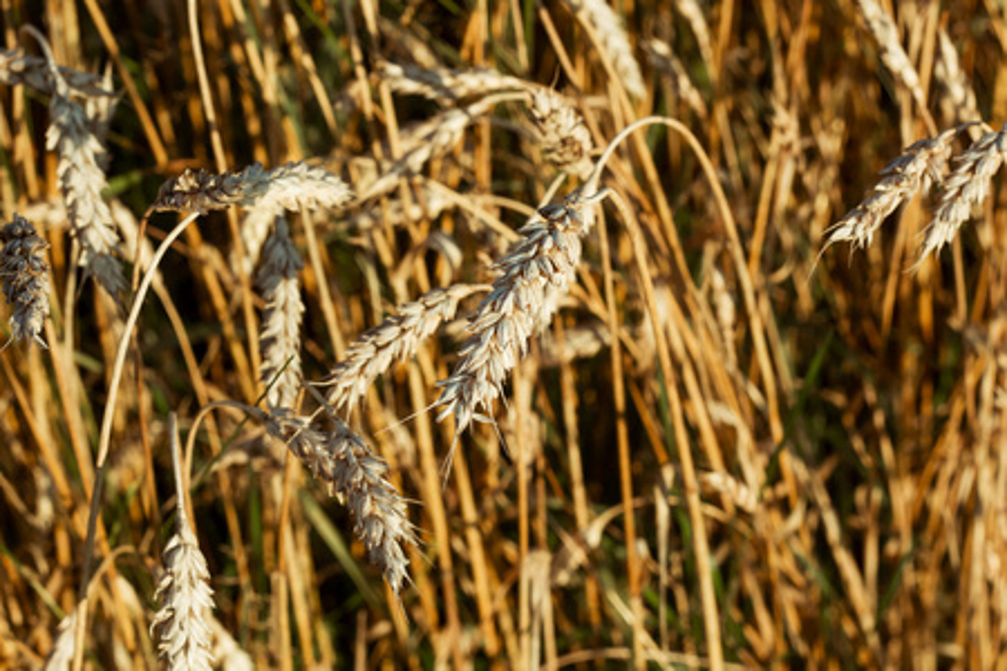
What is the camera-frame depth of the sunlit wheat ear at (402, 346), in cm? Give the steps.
Opposite edges: (334, 412), (478, 284)
Physical size parallel to the image plane ≈ 7.2 cm
Size in pixels = √((478 - 334)² + (412 - 284)²) = 193 px
Focal length ≈ 2810 px
Distance from the camera = focal length · physical size / size in pixels = 2810 · 7.2 / 193 = 104.8 cm
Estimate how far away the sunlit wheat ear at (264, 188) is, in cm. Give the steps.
Opposite edges: (156, 197), (352, 191)
Physical size parallel to the image plane ≈ 7.3 cm
Size in pixels = √((352 - 156)² + (197 - 191)²) = 196 px
Distance from the camera = focal length · physical size / size in pixels = 2810 · 7.3 / 196 = 104.7 cm
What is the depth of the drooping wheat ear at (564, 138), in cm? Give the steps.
Opposite edges: (542, 88), (581, 178)
Physical size parallel to the image plane ≈ 3.9 cm
Size in pixels = √((581 - 542)² + (178 - 88)²) = 98 px
Distance from the camera = focal length · physical size / size in pixels = 2810 · 3.9 / 98 = 111.8 cm
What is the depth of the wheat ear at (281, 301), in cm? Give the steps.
Opposite edges: (277, 216), (285, 407)
Physical size parallel to the image plane ≈ 7.5 cm
Size in pixels = √((285 - 277)² + (407 - 216)²) = 191 px
Distance from the camera = focal length · physical size / size in pixels = 2810 · 7.5 / 191 = 110.3 cm
